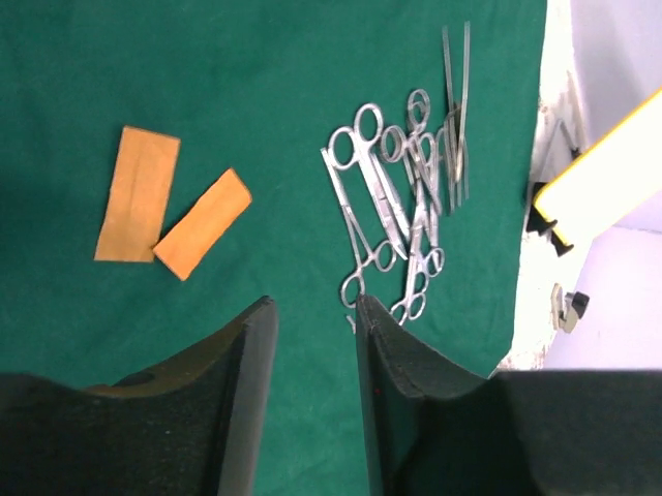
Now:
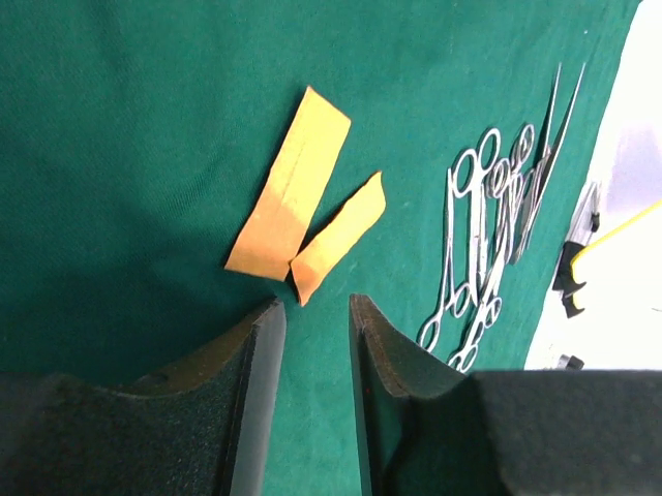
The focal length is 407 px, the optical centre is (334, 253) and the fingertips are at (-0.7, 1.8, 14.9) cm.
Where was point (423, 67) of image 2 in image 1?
[248, 79]
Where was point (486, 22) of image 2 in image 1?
[317, 21]
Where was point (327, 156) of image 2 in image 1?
[164, 169]
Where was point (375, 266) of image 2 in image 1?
[260, 241]
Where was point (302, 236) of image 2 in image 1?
[159, 228]
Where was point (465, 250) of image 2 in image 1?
[374, 212]
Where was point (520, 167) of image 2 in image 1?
[423, 129]
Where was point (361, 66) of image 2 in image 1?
[179, 96]
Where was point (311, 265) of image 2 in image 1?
[181, 248]
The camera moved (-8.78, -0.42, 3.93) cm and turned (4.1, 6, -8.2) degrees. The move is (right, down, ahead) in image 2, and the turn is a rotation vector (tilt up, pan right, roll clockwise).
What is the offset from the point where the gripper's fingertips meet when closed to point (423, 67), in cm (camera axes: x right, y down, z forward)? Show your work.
Same point in image 1: (248, 79)
Lens distortion: small
With the camera's turn undone = (248, 79) rotated by (-4.1, -6, 8.2) degrees = (229, 95)
Shift in x = 229 - 423 = -194 px
Pixels from centre = 229 - 334 = -105 px
Depth = (focal length * move right - pixels from centre * move ahead) / shift = (407 * (-8.78) - (-105) * 3.93) / (-194) = (-3573.46 - (-412.65)) / (-194) = -3160.81 / (-194) = 16.3 cm
Right of the camera = (x - centre x) * depth / focal length = (423 - 334) * 16.3 / 407 = 3.6 cm
Down from the camera = (y - centre y) * depth / focal length = (67 - 253) * 16.3 / 407 = -7.4 cm
From the fingertips = (right, down, depth) - fingertips = (3.6, -7.4, 16.3) - (-0.7, 1.8, 14.9) = (4.3, -9.2, 1.4) cm
If I closed now, would that point be between the fingertips? no
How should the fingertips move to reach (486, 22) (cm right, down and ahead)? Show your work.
Same point in image 1: (317, 21)
Lens distortion: small
With the camera's turn undone = (317, 21) rotated by (-4.1, -6, 8.2) degrees = (306, 54)
Shift in x = 306 - 486 = -180 px
Pixels from centre = 306 - 334 = -28 px
Depth = (focal length * move right - pixels from centre * move ahead) / shift = (407 * (-8.78) - (-28) * 3.93) / (-180) = (-3573.46 - (-110.04)) / (-180) = -3463.42 / (-180) = 19.2 cm
Right of the camera ≈ 7.3 cm
Down from the camera ≈ -11.1 cm
From the fingertips = (right, down, depth) - fingertips = (7.3, -11.1, 19.2) - (-0.7, 1.8, 14.9) = (8.0, -12.9, 4.3) cm
If I closed now, would that point be between the fingertips? no
